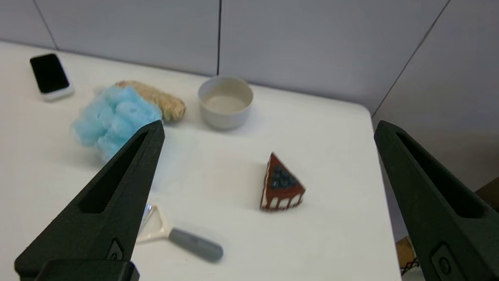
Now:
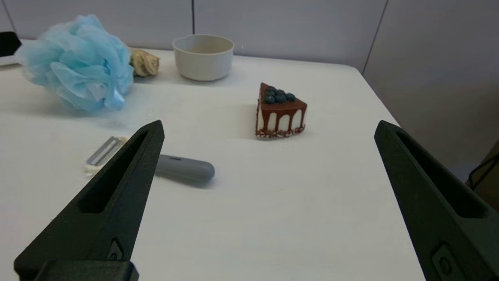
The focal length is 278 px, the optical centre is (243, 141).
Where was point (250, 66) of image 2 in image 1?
[267, 104]
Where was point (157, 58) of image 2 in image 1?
[183, 104]
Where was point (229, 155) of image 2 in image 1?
[236, 227]
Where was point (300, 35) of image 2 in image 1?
[320, 77]
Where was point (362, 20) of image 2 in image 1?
[383, 72]
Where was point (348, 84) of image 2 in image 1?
[356, 135]
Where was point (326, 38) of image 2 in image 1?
[345, 82]
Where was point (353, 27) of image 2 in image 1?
[373, 76]
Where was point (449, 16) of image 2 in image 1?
[473, 78]
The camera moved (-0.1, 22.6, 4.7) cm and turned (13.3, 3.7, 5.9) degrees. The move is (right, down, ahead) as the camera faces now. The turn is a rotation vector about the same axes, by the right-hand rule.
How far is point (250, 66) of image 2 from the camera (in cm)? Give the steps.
Match in image 1: (267, 104)
Lens distortion: small
Corrected for the turn = (267, 104) rotated by (-13.3, -3.7, -5.9) degrees = (248, 167)
Disparity in y = 167 - 66 = 101 px
Pixels from centre = 167 - 141 = 26 px
Depth = (focal length * move down - pixels from centre * move ahead) / disparity = (278 * 22.6 - 26 * 4.7) / 101 = (6282.8 - 122.2) / 101 = 6160.6 / 101 = 61.0 cm
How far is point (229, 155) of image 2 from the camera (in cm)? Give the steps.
Match in image 1: (236, 227)
Lens distortion: small
Corrected for the turn = (236, 227) rotated by (-13.3, -3.7, -5.9) degrees = (230, 306)
Disparity in y = 306 - 155 = 151 px
Pixels from centre = 306 - 141 = 165 px
Depth = (focal length * move down - pixels from centre * move ahead) / disparity = (278 * 22.6 - 165 * 4.7) / 151 = (6282.8 - 775.5) / 151 = 5507.3 / 151 = 36.5 cm
